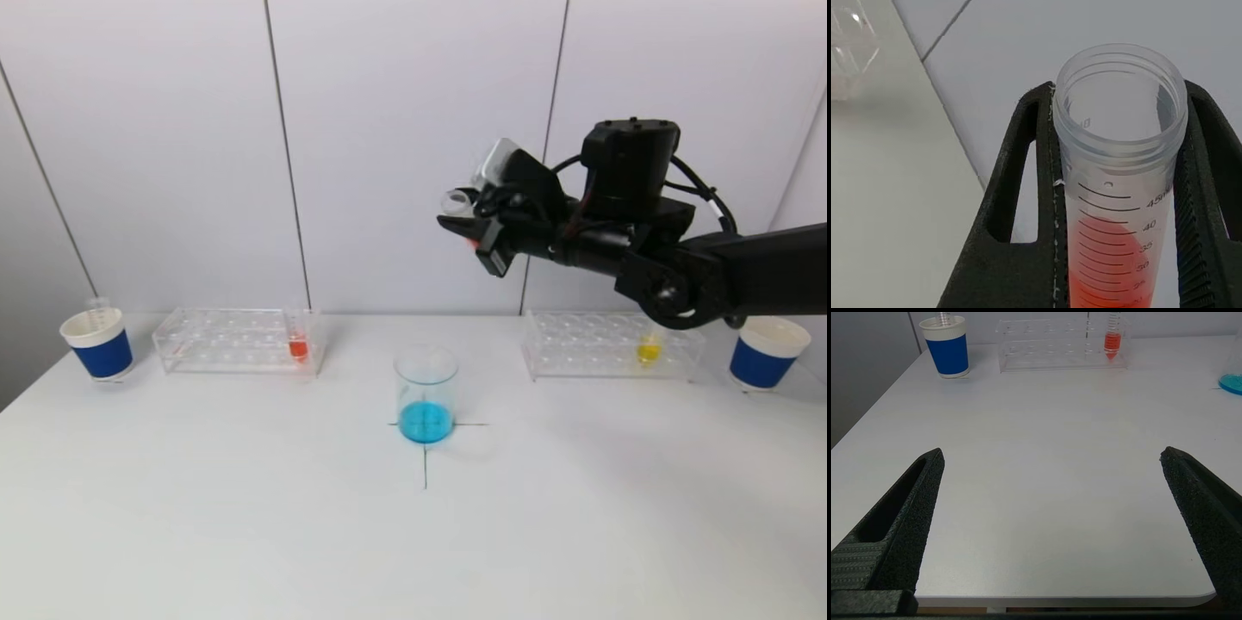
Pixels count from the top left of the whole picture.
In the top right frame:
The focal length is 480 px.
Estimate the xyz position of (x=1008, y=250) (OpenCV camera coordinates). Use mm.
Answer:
(-5, 16, 82)

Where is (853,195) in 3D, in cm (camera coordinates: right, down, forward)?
(-14.0, 3.1, 38.0)

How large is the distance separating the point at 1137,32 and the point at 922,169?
222 mm

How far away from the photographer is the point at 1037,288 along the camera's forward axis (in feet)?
0.25

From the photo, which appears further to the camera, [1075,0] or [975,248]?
[1075,0]

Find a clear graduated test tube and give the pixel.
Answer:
(1118, 192)

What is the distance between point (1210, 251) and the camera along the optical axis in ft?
0.26

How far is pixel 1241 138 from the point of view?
0.30 meters

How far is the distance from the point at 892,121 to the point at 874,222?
10.4 cm

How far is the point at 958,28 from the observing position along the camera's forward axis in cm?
46.6

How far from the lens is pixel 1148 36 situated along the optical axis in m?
0.34

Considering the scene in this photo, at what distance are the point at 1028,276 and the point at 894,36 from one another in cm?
46.6

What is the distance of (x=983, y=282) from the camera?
0.253ft

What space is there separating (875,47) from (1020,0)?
158 millimetres

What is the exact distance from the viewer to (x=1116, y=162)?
0.335 feet

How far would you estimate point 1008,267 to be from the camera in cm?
7.9

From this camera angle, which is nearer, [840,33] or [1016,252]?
[1016,252]
